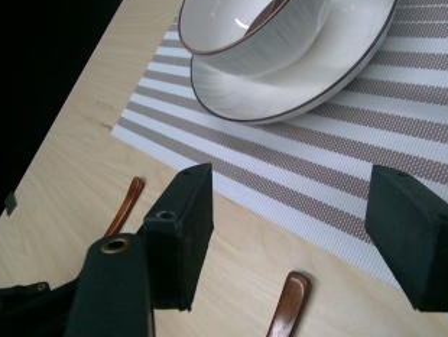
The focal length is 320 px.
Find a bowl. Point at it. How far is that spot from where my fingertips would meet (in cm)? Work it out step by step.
Where the fingertips would meet: pixel (284, 181), depth: about 11.2 cm
Bowl: pixel (272, 25), depth: about 18.1 cm
Ahead = object depth - fingertip depth = 18.1 - 11.2 = 6.9 cm
Right of the fingertips: about -0.1 cm
Down from the fingertips: about -8.6 cm
Straight-line distance = sqrt(ahead^2 + right^2 + down^2) = sqrt(6.9^2 + (-0.1)^2 + (-8.6)^2) = 11.0 cm
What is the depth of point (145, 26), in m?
0.450
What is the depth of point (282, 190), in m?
0.223
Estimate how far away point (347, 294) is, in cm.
17.4
